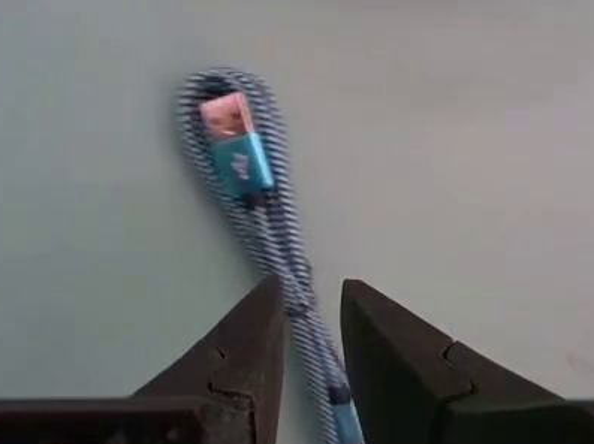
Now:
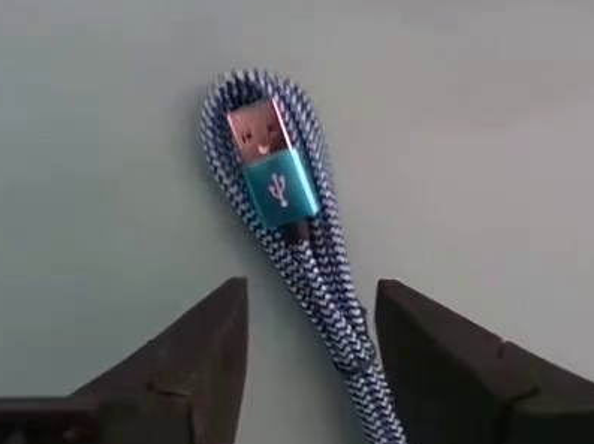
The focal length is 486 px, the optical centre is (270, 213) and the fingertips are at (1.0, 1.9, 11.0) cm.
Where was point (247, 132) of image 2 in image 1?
[216, 119]
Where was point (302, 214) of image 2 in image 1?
[260, 186]
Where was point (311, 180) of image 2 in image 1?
[267, 158]
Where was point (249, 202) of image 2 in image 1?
[216, 174]
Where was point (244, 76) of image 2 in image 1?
[215, 74]
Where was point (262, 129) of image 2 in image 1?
[228, 117]
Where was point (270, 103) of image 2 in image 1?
[235, 97]
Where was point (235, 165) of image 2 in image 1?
[206, 143]
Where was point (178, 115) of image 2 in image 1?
[157, 105]
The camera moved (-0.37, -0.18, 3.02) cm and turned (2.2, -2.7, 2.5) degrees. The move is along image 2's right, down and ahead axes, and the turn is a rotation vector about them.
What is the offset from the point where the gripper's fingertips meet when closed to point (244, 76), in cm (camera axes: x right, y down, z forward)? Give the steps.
Same point in image 1: (215, 74)
Lens distortion: small
With the camera's turn undone = (215, 74) rotated by (-2.2, 2.7, -2.5) degrees = (233, 97)
Shift in y = 97 - 76 = 21 px
Pixels from centre = 97 - 213 = -116 px
Depth = (focal length * move down - pixels from centre * move ahead) / shift = (486 * (-0.18) - (-116) * 3.02) / 21 = (-87.48 - (-350.32)) / 21 = 262.84 / 21 = 12.5 cm
Right of the camera = (x - centre x) * depth / focal length = (244 - 270) * 12.5 / 486 = -0.7 cm
Down from the camera = (y - centre y) * depth / focal length = (76 - 213) * 12.5 / 486 = -3.5 cm
Offset = (right, down, depth) - fingertips = (-0.7, -3.5, 12.5) - (1.0, 1.9, 11.0) = (-1.7, -5.4, 1.5) cm
Would the fingertips close on that exact spot? no
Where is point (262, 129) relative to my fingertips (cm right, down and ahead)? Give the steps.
Same point in image 1: (228, 117)
Lens distortion: small, but the parallax is too slight for a reliable depth
Depth by eye ≈ 11.9 cm
Right of the camera = (x - centre x) * depth / focal length = (262 - 270) * 11.9 / 486 = -0.2 cm
Down from the camera = (y - centre y) * depth / focal length = (129 - 213) * 11.9 / 486 = -2.1 cm
Offset = (right, down, depth) - fingertips = (-0.2, -2.1, 11.9) - (1.0, 1.9, 11.0) = (-1.2, -4.0, 0.9) cm
Would the fingertips close on that exact spot? no
